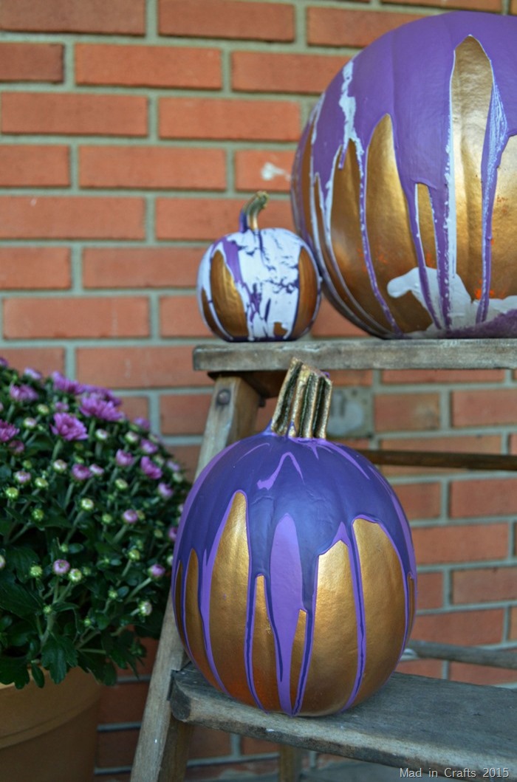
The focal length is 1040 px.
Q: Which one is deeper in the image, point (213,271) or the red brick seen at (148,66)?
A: the red brick seen at (148,66)
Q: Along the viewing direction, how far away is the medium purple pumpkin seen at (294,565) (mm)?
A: 821mm
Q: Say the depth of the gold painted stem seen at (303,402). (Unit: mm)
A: 888mm
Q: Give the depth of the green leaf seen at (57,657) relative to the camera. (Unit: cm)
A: 91.9cm
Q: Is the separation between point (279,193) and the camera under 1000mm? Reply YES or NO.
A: NO
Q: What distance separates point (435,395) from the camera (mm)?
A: 1466mm
